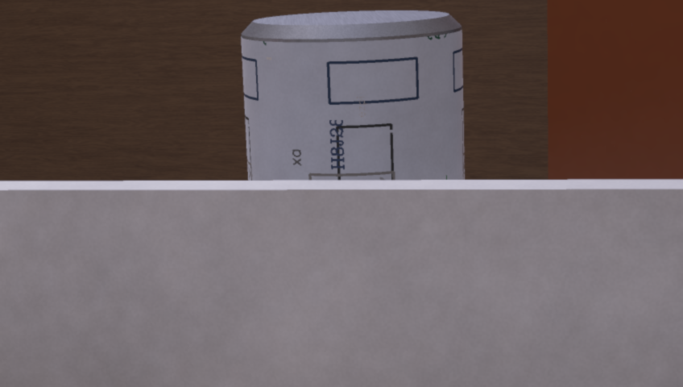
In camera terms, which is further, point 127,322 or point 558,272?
point 127,322

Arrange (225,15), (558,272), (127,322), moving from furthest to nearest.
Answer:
(225,15) > (127,322) > (558,272)

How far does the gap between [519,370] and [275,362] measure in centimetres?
6.3

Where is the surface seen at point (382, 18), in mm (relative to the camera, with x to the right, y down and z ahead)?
(14, -57, 429)

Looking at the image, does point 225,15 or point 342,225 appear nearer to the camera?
point 342,225

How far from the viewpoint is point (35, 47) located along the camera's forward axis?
3521mm

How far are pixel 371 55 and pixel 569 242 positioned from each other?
0.362 feet

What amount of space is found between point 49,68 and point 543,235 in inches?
130.96

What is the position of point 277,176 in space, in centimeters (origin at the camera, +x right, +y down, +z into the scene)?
(-2.1, -0.5, 42.2)

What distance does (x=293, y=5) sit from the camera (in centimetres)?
331.2

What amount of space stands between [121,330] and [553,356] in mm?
113

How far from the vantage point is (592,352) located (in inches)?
12.81

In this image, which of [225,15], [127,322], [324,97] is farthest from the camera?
[225,15]

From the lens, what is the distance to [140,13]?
3.423 m

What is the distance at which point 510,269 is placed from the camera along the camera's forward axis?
0.325m

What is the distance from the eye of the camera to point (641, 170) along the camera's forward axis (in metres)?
1.485

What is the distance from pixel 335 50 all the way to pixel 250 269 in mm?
95

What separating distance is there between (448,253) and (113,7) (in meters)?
3.214

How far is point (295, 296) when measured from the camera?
336mm

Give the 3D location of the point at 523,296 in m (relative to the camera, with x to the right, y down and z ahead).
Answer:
(0.045, 0.026, 0.325)

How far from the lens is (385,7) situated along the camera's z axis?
3.253 metres

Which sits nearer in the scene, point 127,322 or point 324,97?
point 127,322

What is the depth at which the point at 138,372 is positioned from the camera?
34.8cm
